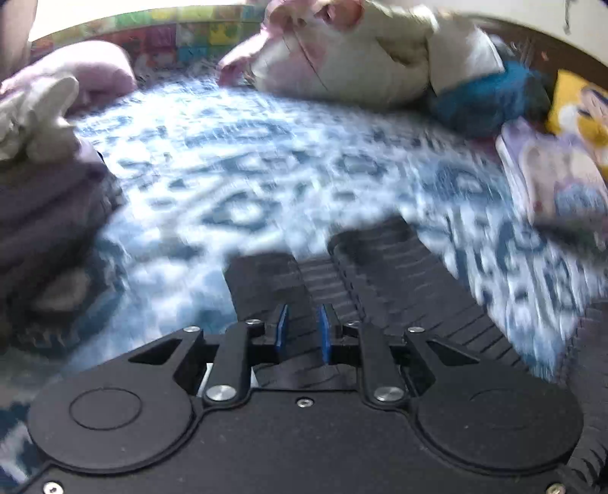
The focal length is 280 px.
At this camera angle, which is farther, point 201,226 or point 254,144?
point 254,144

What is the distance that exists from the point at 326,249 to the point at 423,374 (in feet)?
0.581

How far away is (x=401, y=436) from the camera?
4.6cm

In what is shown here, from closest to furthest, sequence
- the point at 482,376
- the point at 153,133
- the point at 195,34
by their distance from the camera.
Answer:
the point at 482,376 < the point at 153,133 < the point at 195,34

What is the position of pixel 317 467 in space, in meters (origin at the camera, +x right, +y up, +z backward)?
(0.002, -0.040, -0.040)

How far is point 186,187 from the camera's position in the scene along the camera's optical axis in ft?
1.040

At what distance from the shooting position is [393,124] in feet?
2.182

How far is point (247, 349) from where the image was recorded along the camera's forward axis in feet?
0.269

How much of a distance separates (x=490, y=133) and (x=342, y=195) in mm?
680

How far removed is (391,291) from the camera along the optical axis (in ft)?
0.672

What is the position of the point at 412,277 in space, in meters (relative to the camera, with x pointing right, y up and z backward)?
(0.085, -0.025, -0.216)

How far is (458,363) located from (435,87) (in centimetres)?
100.0

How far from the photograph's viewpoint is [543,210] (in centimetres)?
32.6

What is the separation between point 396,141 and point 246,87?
2.169 feet

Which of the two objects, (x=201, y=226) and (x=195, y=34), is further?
(x=195, y=34)

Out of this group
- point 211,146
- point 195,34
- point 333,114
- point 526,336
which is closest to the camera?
point 526,336

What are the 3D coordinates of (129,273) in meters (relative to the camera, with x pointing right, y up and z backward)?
(-0.150, -0.023, -0.207)

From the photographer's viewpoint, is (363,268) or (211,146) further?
(211,146)

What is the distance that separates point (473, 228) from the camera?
333mm

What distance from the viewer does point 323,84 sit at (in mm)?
748

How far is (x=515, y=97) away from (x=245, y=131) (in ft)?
2.648

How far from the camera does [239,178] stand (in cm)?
34.5

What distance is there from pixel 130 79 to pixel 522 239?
1.230 meters
